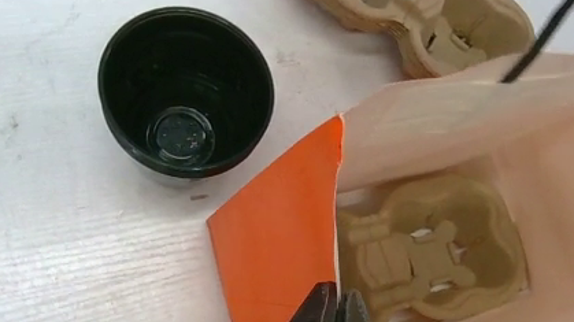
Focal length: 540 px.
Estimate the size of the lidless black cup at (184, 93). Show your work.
True size ~ 8.8 cm
Edge pixels: (99, 93), (273, 93)
Size in the image = 273 - 99 = 174 px
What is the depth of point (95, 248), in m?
0.355
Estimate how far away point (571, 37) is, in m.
0.534
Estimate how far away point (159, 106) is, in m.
0.355
